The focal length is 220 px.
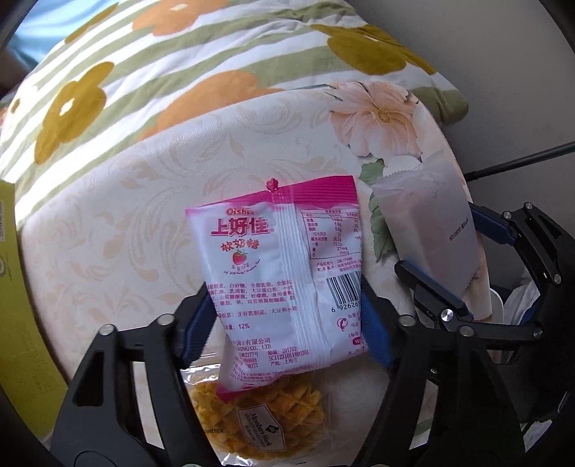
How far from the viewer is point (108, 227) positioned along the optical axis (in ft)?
0.37

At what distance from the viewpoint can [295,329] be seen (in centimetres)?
8.7

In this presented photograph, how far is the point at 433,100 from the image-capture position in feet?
1.01

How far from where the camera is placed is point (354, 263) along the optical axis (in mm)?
108

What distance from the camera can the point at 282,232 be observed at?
107mm

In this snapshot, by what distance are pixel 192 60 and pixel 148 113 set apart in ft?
0.52

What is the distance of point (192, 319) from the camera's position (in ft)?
0.25

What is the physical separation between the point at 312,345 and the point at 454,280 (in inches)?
3.86

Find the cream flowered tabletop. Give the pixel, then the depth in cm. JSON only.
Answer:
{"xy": [107, 233], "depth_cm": 11.2}

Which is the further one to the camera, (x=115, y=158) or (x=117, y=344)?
(x=115, y=158)

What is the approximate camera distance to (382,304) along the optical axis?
0.09 metres

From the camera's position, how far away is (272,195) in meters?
0.12

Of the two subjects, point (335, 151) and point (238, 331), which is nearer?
point (238, 331)

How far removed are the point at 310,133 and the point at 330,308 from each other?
0.11 metres

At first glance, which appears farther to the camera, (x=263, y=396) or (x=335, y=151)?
(x=335, y=151)

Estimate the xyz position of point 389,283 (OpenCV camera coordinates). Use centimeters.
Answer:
(6.8, 4.3, 13.3)

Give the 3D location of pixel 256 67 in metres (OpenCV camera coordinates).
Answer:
(-0.050, -0.242, 0.292)

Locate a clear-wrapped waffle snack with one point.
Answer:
[258, 416]

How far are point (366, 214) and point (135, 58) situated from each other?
0.58 meters
